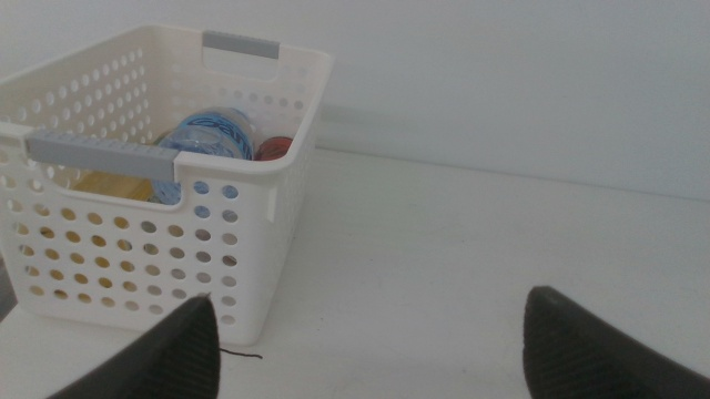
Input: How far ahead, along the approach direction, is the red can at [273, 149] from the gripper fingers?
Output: 367 mm
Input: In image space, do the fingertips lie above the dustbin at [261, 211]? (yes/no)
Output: No
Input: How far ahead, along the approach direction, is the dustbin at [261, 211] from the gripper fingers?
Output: 146 mm
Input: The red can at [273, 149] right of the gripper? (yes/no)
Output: No
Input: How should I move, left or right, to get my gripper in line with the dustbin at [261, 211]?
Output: Left
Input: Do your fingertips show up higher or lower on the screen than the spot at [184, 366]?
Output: Higher
